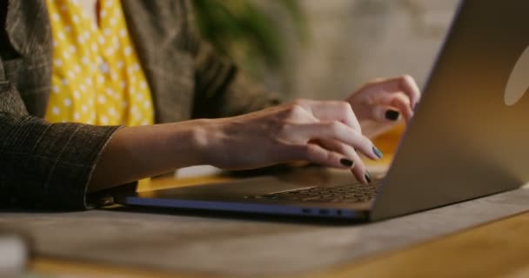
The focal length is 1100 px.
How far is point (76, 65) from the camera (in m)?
1.440
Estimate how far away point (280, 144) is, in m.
1.025
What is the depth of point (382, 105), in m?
1.349
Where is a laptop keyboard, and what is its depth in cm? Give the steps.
Pixel: (325, 195)
Edge pixels: (247, 196), (376, 191)
Apparent size = sqrt((376 - 247)^2 + (196 - 191)^2) = 129 px
True size ≈ 12.5 cm
Depth = focal length * true size / apparent size = 1100 * 12.5 / 129 = 106.6 cm
